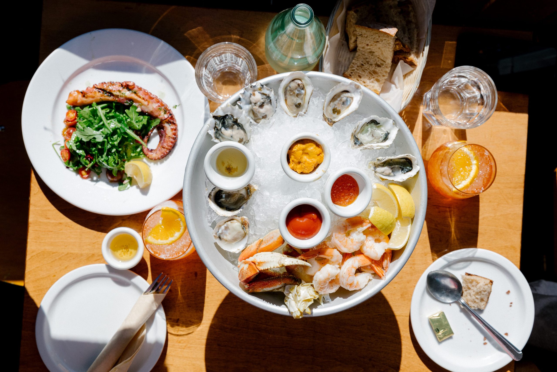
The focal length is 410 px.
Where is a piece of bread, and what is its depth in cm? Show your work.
Position in the image: (372, 56)
Endpoints: (365, 86), (380, 24)
Size in the image = √((380 - 365)² + (86 - 24)²) = 64 px
True size ≈ 8.9 cm
Depth = focal length · true size / size in the image = 410 · 8.9 / 64 = 57.0 cm
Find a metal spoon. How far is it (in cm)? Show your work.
Position in the image: (453, 294)
Endpoints: (429, 272), (520, 358)
Size in the image = √((520 - 429)² + (358 - 272)²) = 125 px
True size ≈ 18.4 cm
Depth = focal length · true size / size in the image = 410 · 18.4 / 125 = 60.4 cm
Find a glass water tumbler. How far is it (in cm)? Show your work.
Position in the image: (460, 99)
Endpoints: (423, 113), (494, 86)
Size in the image = √((494 - 423)² + (113 - 86)²) = 76 px
True size ≈ 11.4 cm
Depth = focal length · true size / size in the image = 410 · 11.4 / 76 = 61.5 cm
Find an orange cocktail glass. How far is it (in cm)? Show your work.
Position in the image: (461, 169)
Endpoints: (427, 171), (496, 168)
Size in the image = √((496 - 427)² + (171 - 168)²) = 69 px
True size ≈ 10.0 cm
Depth = focal length · true size / size in the image = 410 · 10.0 / 69 = 59.4 cm
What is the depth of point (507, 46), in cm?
62.5
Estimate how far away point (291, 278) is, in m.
0.498
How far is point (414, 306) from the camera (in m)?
0.597
